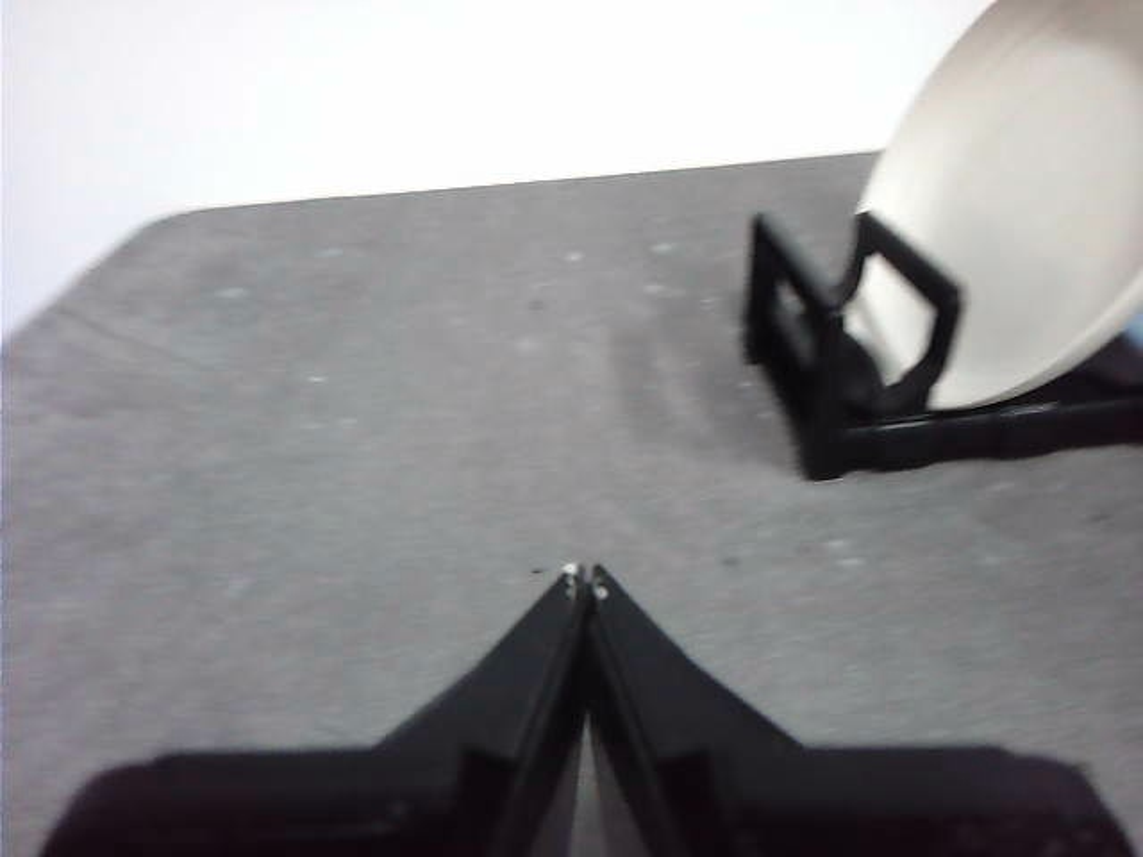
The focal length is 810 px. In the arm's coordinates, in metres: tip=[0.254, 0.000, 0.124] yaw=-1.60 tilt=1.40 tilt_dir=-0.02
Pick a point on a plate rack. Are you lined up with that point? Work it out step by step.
Plate rack: pixel (840, 365)
Where the gripper would land, going straight down: below the image
Offset right in the image ~ 0.099 m
Offset up in the image ~ 0.188 m
Image right, in the arm's axes = (cos(yaw), sin(yaw)) = (cos(-1.60), sin(-1.60)) = (-0.029, -1.000)
Image up, in the arm's axes = (-sin(yaw), cos(yaw)) = (1.000, -0.029)
Move = offset right * image right + offset up * image up = 0.099 * (-0.029, -1.000) + 0.188 * (1.000, -0.029) = (0.185, -0.104) m
New position = tip + move = (0.254, 0.000) + (0.185, -0.104) = (0.439, -0.104) m
Length of the move = sqrt(0.185**2 + (-0.104)**2) = 0.212 m
Lined up (within 0.02 m)? 0.212 >= 0.02, so no
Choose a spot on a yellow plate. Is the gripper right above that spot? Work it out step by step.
Yellow plate: pixel (1027, 215)
Where the gripper would land, going straight down: below the image
Offset right in the image ~ 0.197 m
Offset up in the image ~ 0.262 m
Image right, in the arm's axes = (cos(yaw), sin(yaw)) = (cos(-1.60), sin(-1.60)) = (-0.029, -1.000)
Image up, in the arm's axes = (-sin(yaw), cos(yaw)) = (1.000, -0.029)
Move = offset right * image right + offset up * image up = 0.197 * (-0.029, -1.000) + 0.262 * (1.000, -0.029) = (0.256, -0.205) m
New position = tip + move = (0.254, 0.000) + (0.256, -0.205) = (0.510, -0.205) m
Length of the move = sqrt(0.256**2 + (-0.205)**2) = 0.328 m
Lined up (within 0.02 m)? 0.328 >= 0.02, so no
